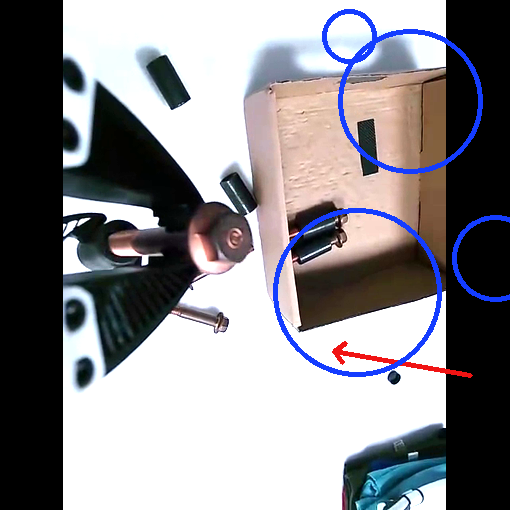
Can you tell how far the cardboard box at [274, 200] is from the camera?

Approximately 0.270 meters

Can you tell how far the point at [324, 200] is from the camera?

Approximately 0.341 meters

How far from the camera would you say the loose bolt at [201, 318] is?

Approximately 0.324 meters

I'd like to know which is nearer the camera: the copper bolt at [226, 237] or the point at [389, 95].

The copper bolt at [226, 237]

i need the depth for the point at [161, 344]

Approximately 0.329 meters

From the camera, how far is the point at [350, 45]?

Approximately 0.311 meters

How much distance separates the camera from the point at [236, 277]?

Approximately 0.336 meters

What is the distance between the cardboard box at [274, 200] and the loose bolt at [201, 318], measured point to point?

Approximately 0.128 meters

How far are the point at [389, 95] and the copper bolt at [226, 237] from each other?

Approximately 0.296 meters

